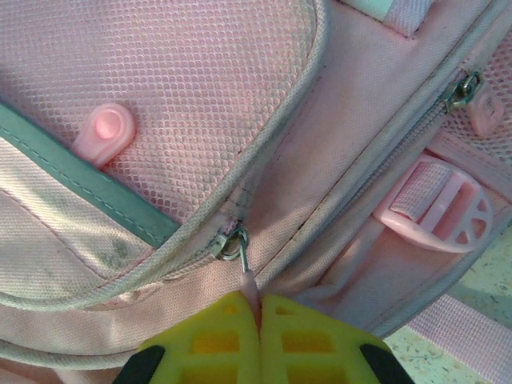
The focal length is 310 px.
To slide the buckle @ (436, 207) to the nearest side edge of the photo, which way should it move, left or right?
Answer:
right
Scanning the photo from its left edge to its right, does the centre come after or before the strap @ (459, 330)?
Answer:
before
To shift a digital zoom from framing the teal binding strip @ (72, 171) to framing the strap @ (459, 330), which horizontal direction must the view pan in the image, right or left?
Answer:
right
Which way should the buckle @ (436, 207) slide to reach the farther side edge of the photo, right or left?
Answer:
left
